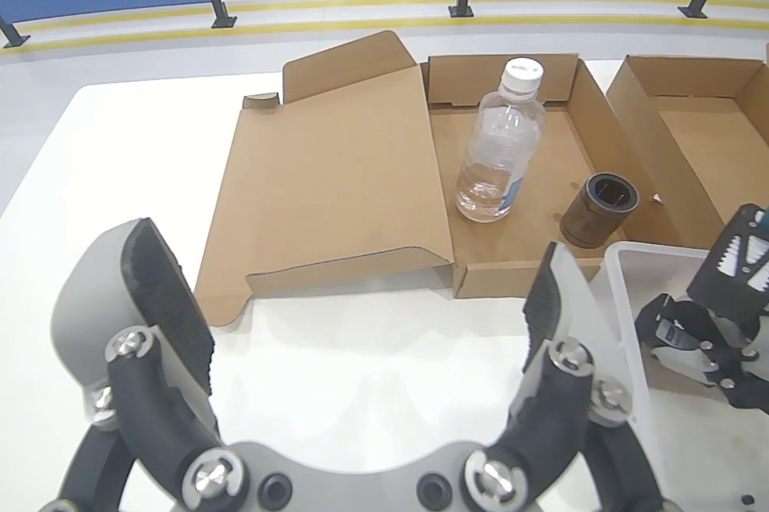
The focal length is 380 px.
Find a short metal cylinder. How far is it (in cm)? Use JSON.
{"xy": [606, 197], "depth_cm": 38.6}
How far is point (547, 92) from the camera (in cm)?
52.5
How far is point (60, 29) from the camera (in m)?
2.43
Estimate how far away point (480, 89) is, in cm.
52.9
